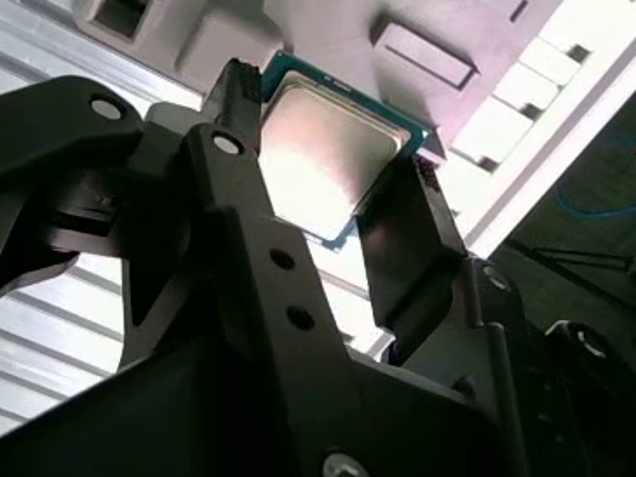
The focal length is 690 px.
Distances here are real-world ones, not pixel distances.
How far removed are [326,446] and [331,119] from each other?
0.298 feet

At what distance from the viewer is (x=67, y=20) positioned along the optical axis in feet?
1.164

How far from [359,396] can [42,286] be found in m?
0.425

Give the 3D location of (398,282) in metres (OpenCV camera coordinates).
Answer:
(0.016, 0.009, 0.137)

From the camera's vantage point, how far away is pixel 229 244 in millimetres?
90

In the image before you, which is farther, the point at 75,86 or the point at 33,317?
the point at 33,317

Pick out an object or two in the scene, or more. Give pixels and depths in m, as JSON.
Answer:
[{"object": "cpu", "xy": [330, 148], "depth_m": 0.151}]

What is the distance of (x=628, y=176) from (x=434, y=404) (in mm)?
1460

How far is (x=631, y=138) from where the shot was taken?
136.3 cm

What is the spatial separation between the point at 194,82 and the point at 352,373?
0.168m

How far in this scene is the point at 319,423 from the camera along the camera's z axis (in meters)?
0.071

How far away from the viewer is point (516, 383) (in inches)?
3.74

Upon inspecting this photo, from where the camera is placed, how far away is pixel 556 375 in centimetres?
10.1

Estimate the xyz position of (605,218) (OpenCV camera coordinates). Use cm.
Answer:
(59.4, -4.3, 146.7)

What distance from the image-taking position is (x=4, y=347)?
1.601 feet

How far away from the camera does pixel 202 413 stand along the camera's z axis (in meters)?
0.074

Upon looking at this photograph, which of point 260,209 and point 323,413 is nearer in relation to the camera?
point 323,413

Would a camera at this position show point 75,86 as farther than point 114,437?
Yes
